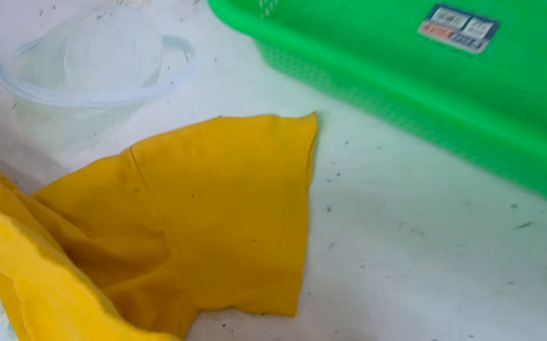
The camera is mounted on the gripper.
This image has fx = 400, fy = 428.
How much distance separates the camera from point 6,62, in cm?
Looking through the camera, point 6,62 is about 47.4 cm away.
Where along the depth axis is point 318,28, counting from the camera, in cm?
The range from the camera to point 318,28 is 41.7 cm.
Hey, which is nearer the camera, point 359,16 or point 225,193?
Comparing point 359,16 with point 225,193, the nearer to the camera is point 225,193.
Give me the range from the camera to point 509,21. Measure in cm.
The range from the camera to point 509,21 is 39.2 cm.
